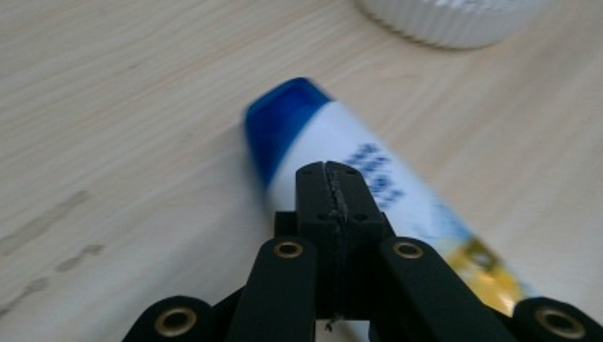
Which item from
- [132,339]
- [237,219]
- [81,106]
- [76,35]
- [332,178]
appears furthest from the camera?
[76,35]

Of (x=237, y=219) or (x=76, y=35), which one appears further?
(x=76, y=35)

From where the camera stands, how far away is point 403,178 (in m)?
0.142

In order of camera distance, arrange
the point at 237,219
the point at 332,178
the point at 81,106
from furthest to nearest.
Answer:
the point at 81,106, the point at 237,219, the point at 332,178

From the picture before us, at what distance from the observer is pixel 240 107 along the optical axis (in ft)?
0.632

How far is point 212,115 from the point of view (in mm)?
188

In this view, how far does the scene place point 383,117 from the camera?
19.9 cm

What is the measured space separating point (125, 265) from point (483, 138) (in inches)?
7.50

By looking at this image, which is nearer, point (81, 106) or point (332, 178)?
point (332, 178)

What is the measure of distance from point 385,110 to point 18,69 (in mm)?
204

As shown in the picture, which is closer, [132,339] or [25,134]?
[132,339]

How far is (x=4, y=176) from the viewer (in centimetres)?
16.1

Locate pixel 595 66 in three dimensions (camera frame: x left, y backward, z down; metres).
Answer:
(-0.193, -0.235, -0.068)

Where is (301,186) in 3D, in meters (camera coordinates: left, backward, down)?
(0.000, -0.092, 0.004)

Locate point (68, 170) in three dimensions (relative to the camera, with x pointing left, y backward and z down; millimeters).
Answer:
(111, -166, 0)

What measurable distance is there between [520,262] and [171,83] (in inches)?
7.80

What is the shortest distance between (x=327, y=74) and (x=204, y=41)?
7.7 centimetres

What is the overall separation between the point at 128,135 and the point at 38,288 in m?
0.077

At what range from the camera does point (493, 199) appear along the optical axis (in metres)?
0.181

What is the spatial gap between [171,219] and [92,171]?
4.6 centimetres

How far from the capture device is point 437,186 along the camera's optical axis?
0.594 feet

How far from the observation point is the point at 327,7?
9.39 inches

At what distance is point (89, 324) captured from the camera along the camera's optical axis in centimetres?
13.7
